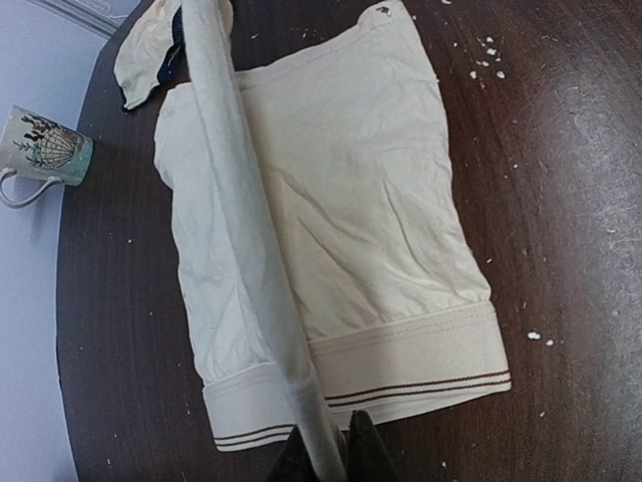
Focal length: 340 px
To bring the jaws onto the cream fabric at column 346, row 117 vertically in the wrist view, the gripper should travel 8.1 centimeters up.
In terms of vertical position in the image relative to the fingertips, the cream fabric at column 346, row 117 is further up.
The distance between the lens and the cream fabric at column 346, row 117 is 16.5 centimeters.
